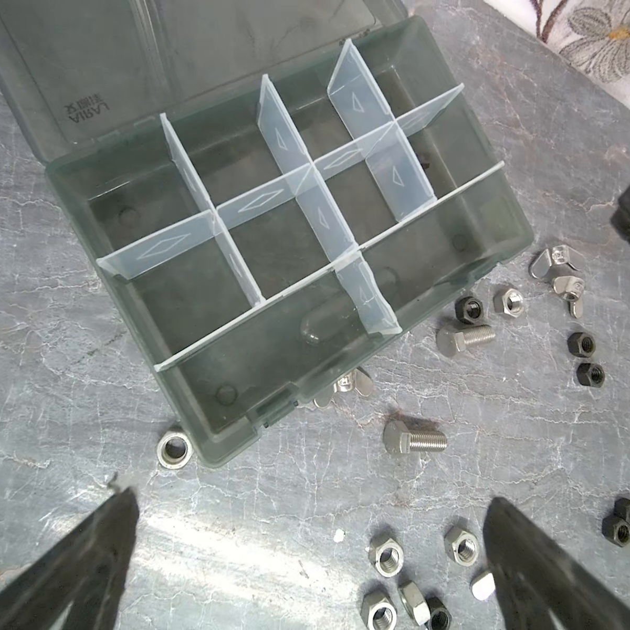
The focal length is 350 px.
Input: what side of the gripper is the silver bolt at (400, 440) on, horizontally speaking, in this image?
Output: right
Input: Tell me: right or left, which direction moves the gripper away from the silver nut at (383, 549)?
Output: left
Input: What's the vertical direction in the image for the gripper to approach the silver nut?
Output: down
